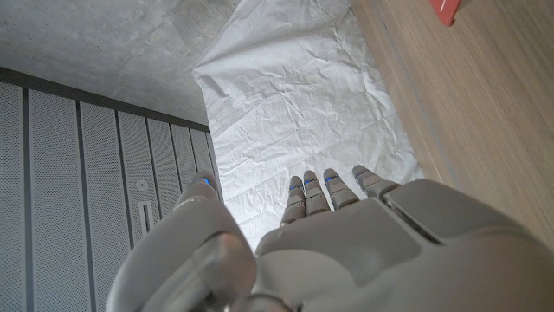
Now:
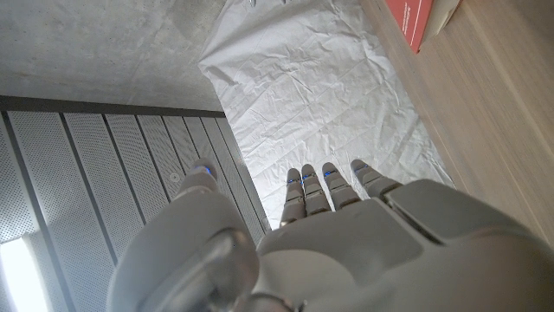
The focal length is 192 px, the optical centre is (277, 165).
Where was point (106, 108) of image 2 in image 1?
[82, 96]
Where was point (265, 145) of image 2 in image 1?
[245, 165]
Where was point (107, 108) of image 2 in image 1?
[85, 96]
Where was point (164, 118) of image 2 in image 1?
[149, 121]
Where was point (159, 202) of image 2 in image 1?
[115, 210]
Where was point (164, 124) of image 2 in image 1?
[146, 127]
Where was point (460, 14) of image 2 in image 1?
out of view
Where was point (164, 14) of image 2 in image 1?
[164, 13]
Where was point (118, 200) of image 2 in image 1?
[61, 198]
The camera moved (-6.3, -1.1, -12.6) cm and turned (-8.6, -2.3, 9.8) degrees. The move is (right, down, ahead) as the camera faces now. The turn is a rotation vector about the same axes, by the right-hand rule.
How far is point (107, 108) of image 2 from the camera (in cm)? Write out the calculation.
Same point in image 1: (85, 96)
Lens distortion: small, but non-square pixels can throw off triangulation
Depth ≈ 137.8 cm
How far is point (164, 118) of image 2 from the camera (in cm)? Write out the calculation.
Same point in image 1: (149, 121)
Lens distortion: small
With the camera's turn undone = (149, 121) rotated by (8.6, 2.3, -9.8) degrees = (147, 114)
Disparity in x = 147 − 164 = -17 px
Pixels from centre = 147 − 277 = -130 px
Depth = (focal length × move right − pixels from centre × move ahead) ÷ disparity = (192 × (-6.3) − (-130) × (-12.6)) ÷ (-17) = (-1209.6 − 1638) ÷ (-17) = -2847.6 ÷ (-17) = 167.5 cm
